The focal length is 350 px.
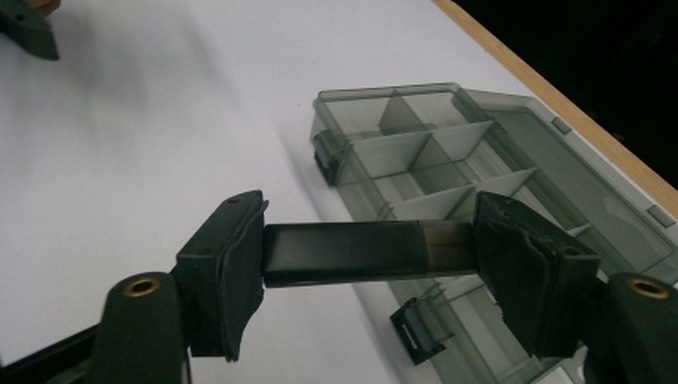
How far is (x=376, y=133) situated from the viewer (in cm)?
28.7

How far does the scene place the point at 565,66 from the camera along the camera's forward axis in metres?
1.339

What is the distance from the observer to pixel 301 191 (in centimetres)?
23.2

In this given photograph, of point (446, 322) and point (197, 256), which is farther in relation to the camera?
point (446, 322)

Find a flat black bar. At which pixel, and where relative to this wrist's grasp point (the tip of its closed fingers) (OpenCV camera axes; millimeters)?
(344, 253), offset (-7, 8, -28)

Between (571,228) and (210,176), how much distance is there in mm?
236

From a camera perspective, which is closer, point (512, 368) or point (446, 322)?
point (446, 322)

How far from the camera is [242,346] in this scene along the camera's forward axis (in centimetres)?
16.4

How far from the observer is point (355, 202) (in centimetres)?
21.7

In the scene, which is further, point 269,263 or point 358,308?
point 358,308

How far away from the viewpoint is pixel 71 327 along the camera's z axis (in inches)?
5.98

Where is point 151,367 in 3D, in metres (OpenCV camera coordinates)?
(-0.026, 0.024, 0.047)

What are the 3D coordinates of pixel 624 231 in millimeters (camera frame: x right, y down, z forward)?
(238, 33, 287)

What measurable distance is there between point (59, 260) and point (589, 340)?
8.24 inches

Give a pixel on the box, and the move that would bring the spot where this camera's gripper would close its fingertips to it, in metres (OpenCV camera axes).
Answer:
(376, 120), offset (0.022, -0.064, 0.168)

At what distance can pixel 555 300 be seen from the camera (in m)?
0.063

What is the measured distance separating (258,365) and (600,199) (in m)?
0.314

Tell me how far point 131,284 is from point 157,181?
163mm

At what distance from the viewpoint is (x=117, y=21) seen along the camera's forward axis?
0.295m
